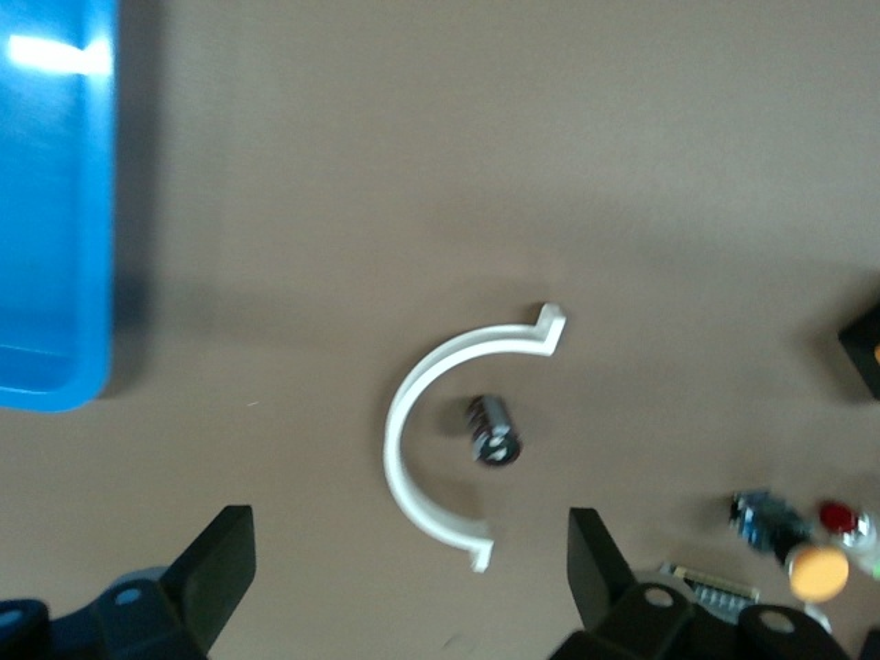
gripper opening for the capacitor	2.5 cm.
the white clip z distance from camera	34.4 cm.
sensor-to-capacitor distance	32.1 cm.
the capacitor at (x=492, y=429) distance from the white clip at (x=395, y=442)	6.6 cm.
